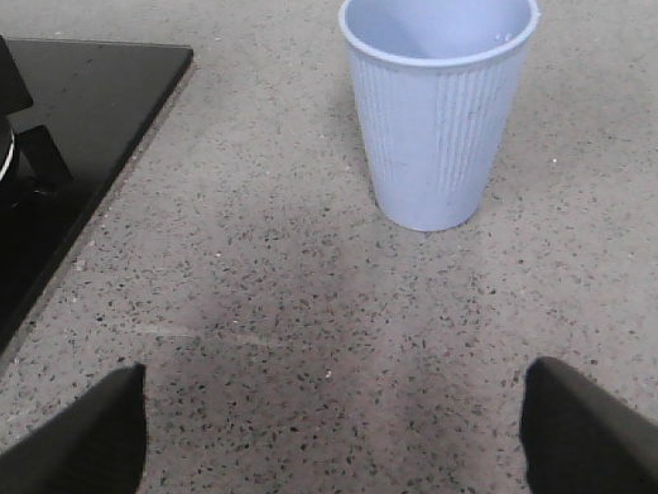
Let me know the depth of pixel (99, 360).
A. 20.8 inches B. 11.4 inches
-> B. 11.4 inches
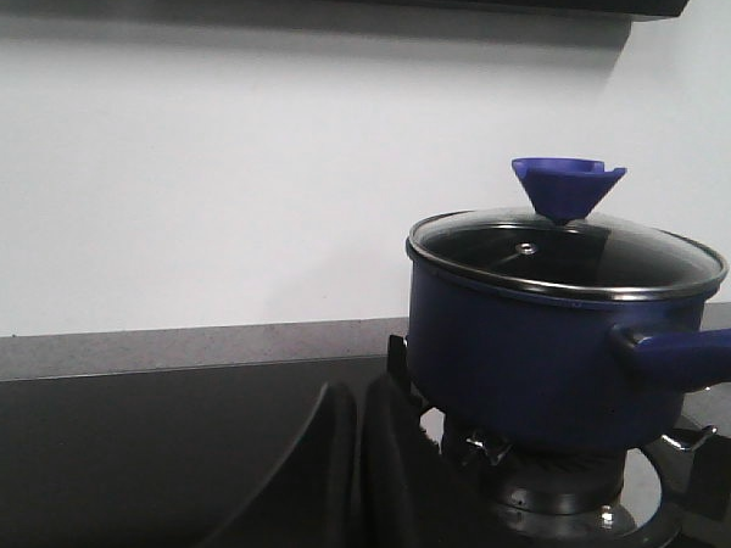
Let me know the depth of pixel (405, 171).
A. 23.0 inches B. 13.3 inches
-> A. 23.0 inches
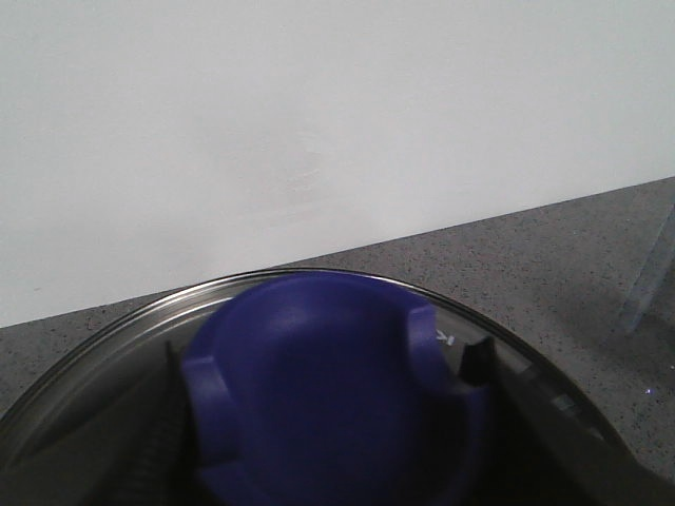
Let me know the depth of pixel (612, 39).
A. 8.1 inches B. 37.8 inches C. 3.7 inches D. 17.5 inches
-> D. 17.5 inches
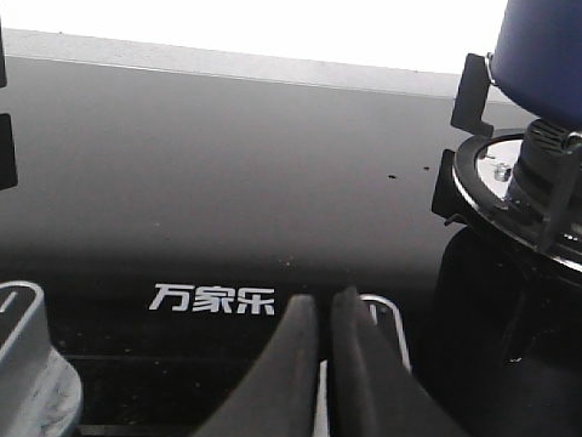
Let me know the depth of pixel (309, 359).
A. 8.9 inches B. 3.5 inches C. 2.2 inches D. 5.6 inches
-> B. 3.5 inches
